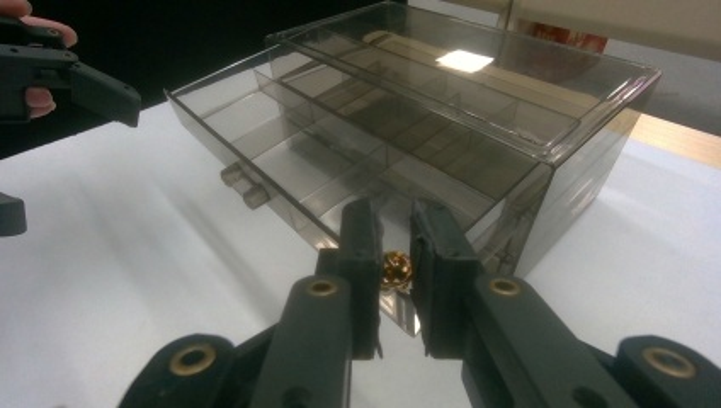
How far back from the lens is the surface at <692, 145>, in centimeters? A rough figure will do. 36 cm
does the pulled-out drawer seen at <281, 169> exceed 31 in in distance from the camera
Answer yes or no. no
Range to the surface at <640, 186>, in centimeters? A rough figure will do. 30 cm
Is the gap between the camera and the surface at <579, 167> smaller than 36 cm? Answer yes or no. yes
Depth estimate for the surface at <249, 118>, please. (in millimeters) 285 mm
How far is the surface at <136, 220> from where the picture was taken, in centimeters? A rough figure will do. 29 cm
